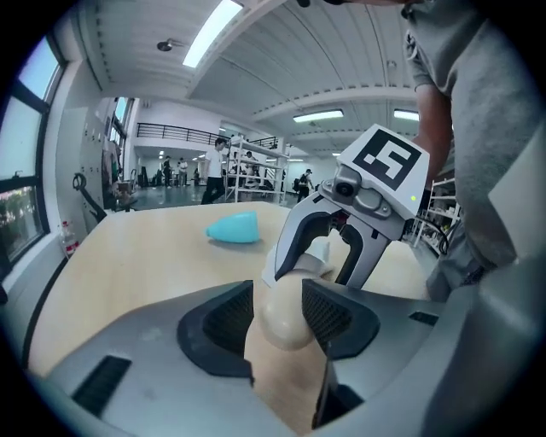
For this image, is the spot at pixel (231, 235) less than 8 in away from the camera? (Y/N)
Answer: N
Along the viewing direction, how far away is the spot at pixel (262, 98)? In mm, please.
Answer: 2343 mm
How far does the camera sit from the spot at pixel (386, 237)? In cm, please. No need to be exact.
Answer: 10 cm
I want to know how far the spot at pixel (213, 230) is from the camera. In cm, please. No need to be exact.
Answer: 31 cm
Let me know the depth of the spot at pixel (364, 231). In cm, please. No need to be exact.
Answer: 11 cm
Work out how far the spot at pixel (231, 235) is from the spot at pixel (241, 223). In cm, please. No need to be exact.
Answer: 4 cm
